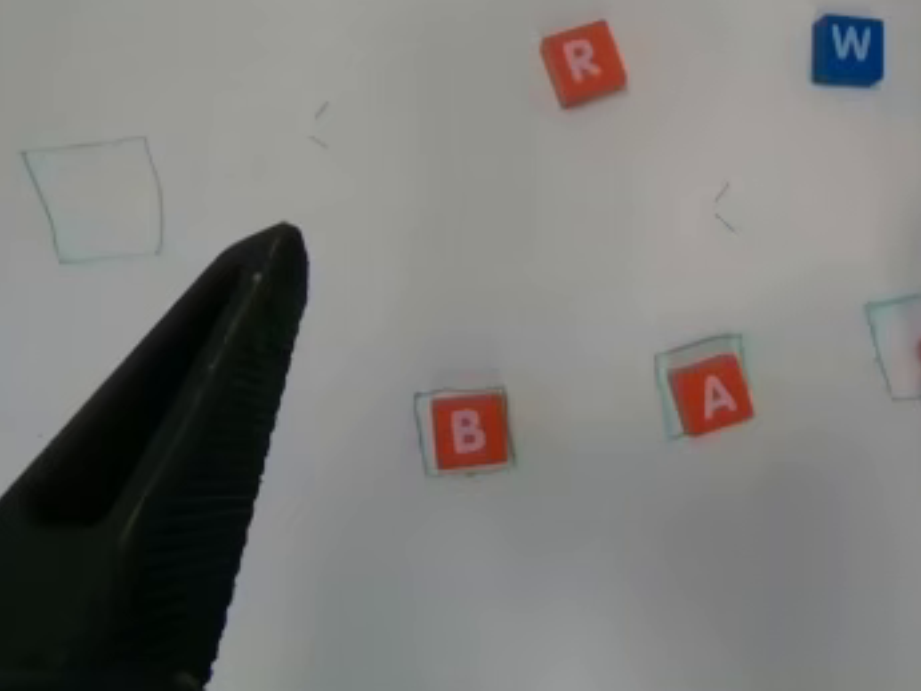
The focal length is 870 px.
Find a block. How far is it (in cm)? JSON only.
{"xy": [580, 52], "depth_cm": 38.1}
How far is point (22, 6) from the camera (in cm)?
35.8
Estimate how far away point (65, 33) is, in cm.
36.0
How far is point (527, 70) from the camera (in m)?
0.392
